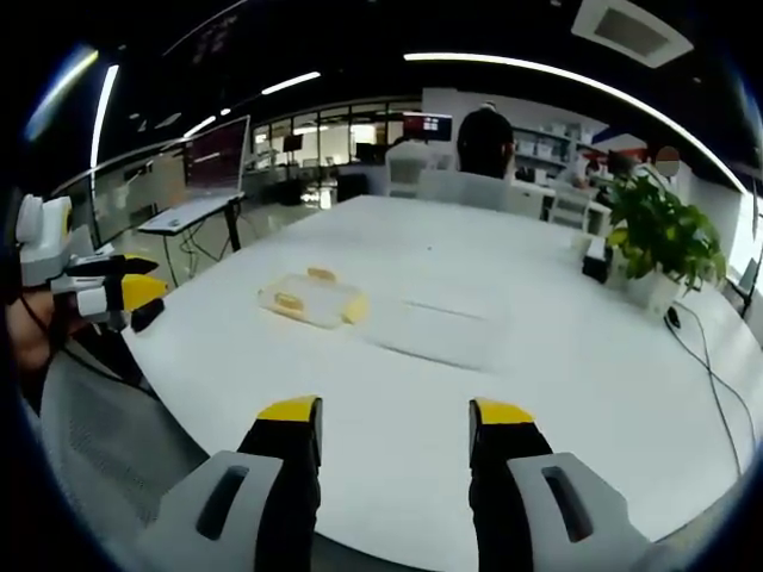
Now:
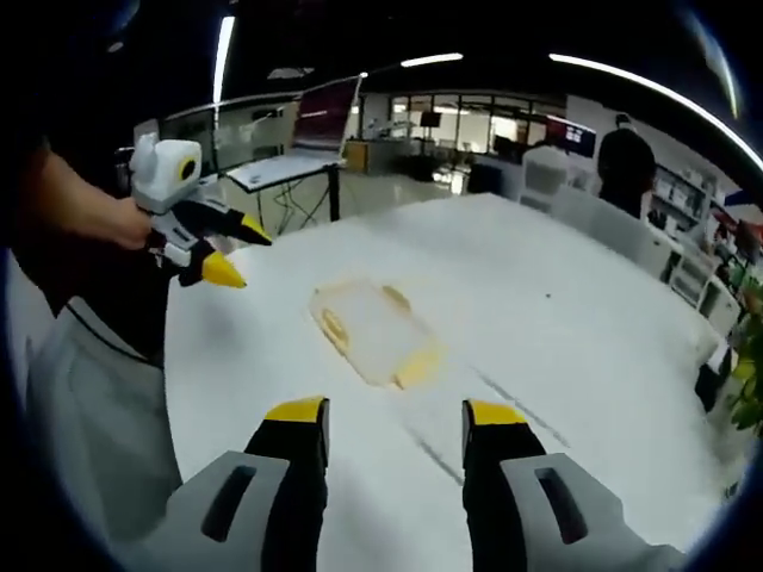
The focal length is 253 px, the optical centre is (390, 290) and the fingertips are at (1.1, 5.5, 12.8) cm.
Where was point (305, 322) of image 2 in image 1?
[261, 312]
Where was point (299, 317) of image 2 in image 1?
[255, 311]
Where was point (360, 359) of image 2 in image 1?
[316, 315]
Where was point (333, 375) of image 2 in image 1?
[298, 336]
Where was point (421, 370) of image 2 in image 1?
[362, 310]
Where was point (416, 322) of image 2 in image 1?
[345, 286]
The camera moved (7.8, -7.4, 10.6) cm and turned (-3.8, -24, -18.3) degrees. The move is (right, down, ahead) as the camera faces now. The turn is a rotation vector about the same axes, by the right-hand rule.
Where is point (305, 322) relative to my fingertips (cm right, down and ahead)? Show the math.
In image 1: (261, 312)
Lens distortion: too large to triangulate
Depth ~ 32.5 cm
Right of the camera ~ -11.4 cm
Down from the camera ~ 4.3 cm
From the fingertips = (right, down, depth) - fingertips = (-11.4, 4.3, 32.5) - (1.1, 5.5, 12.8) = (-12.5, -1.2, 19.7) cm
Between the fingers? no
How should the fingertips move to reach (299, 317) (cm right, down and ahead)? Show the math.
In image 1: (255, 311)
Lens distortion: too large to triangulate
Depth ~ 33.3 cm
Right of the camera ~ -12.6 cm
Down from the camera ~ 3.8 cm
From the fingertips = (right, down, depth) - fingertips = (-12.6, 3.8, 33.3) - (1.1, 5.5, 12.8) = (-13.7, -1.7, 20.5) cm
Between the fingers? no
